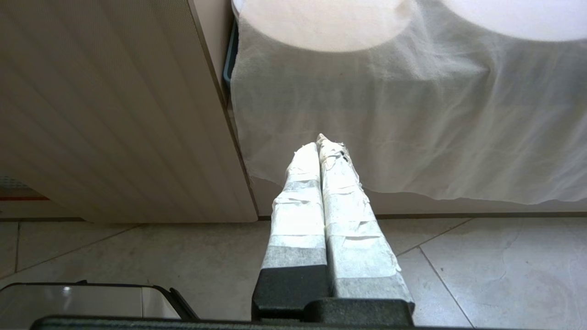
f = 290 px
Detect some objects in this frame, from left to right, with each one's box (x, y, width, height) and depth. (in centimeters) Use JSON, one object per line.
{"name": "beige cabinet", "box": [0, 0, 257, 222], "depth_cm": 36.7}
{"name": "blue plastic tray", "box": [223, 21, 15, 70], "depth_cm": 36.5}
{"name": "white sheer cloth", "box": [231, 0, 356, 204], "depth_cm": 36.4}

